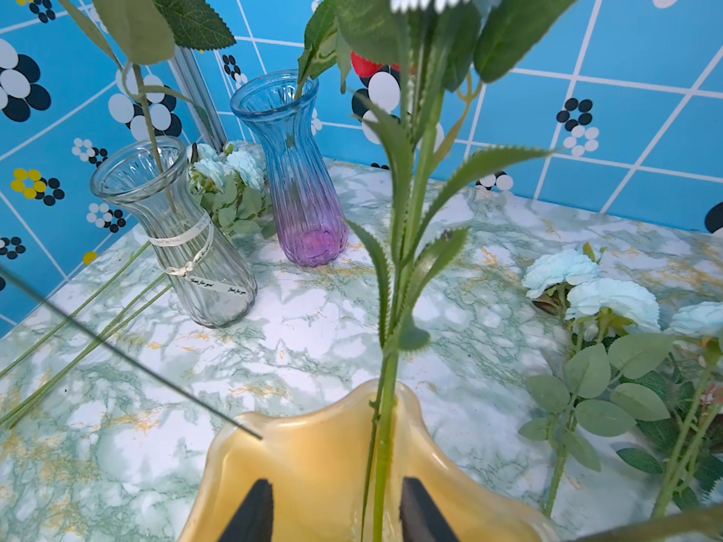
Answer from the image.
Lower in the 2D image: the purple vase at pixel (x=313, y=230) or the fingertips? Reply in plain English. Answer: In the 2D image, the fingertips appear lower than the purple vase at pixel (x=313, y=230).
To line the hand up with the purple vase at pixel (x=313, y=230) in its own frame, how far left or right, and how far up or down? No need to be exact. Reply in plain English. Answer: Shift 2cm to the left and 4cm down.
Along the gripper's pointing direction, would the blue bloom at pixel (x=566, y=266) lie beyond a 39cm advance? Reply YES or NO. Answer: NO
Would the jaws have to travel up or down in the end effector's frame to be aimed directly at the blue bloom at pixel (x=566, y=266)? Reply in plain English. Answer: Shift down.
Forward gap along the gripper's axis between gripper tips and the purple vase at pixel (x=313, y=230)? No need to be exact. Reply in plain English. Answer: Around 41cm forward.
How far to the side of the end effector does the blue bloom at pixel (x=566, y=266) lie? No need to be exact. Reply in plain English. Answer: About 26cm to the right.
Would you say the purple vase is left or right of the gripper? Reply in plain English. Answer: I'm going with left.
